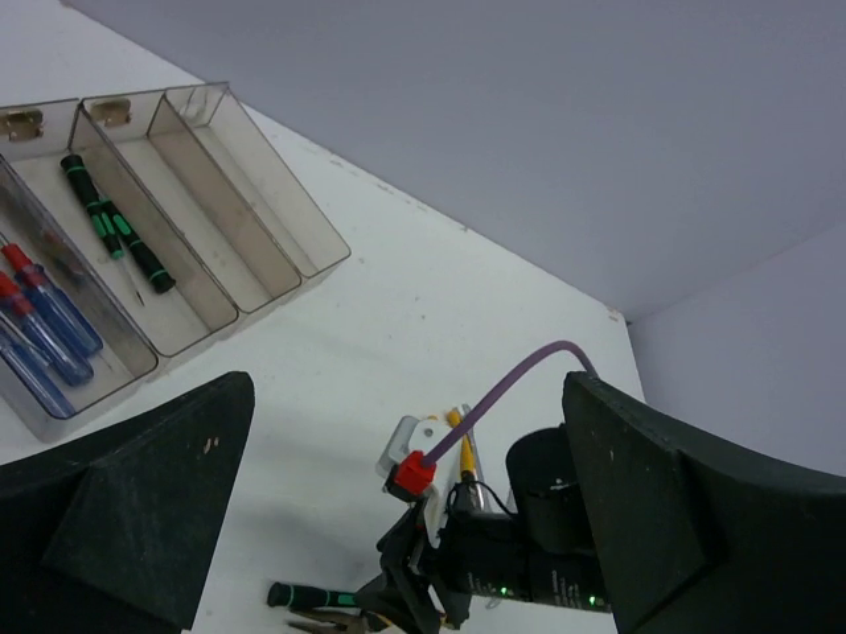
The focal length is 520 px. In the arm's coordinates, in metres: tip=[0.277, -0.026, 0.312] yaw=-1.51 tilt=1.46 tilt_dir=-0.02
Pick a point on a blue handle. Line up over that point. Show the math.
Blue handle: at (36, 375)
Where the gripper would land: (131, 533)
Error right in the picture: about -0.091 m
Error up in the picture: about 0.094 m
Picture right, in the arm's axes = (cos(yaw), sin(yaw)) = (cos(-1.51), sin(-1.51)) = (0.061, -0.998)
Picture up, in the arm's axes = (-sin(yaw), cos(yaw)) = (0.998, 0.061)
Move = error right * picture right + error up * picture up = -0.091 * (0.061, -0.998) + 0.094 * (0.998, 0.061) = (0.088, 0.097) m
Goal = tip + move = (0.277, -0.026) + (0.088, 0.097) = (0.365, 0.071) m
Length of the move = sqrt(0.088^2 + 0.097^2) = 0.131 m
Lined up before the move (within 0.02 m)? 0.131 >= 0.02, so no
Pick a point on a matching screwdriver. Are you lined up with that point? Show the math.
Matching screwdriver: at (113, 227)
Where the gripper would land: (131, 533)
Error right in the picture: about -0.083 m
Error up in the picture: about 0.242 m
Picture right, in the arm's axes = (cos(yaw), sin(yaw)) = (cos(-1.51), sin(-1.51)) = (0.061, -0.998)
Picture up, in the arm's axes = (-sin(yaw), cos(yaw)) = (0.998, 0.061)
Move = error right * picture right + error up * picture up = -0.083 * (0.061, -0.998) + 0.242 * (0.998, 0.061) = (0.236, 0.098) m
Goal = tip + move = (0.277, -0.026) + (0.236, 0.098) = (0.513, 0.072) m
Length of the move = sqrt(0.236^2 + 0.098^2) = 0.256 m
Lined up (within 0.02 m)? 0.256 >= 0.02, so no
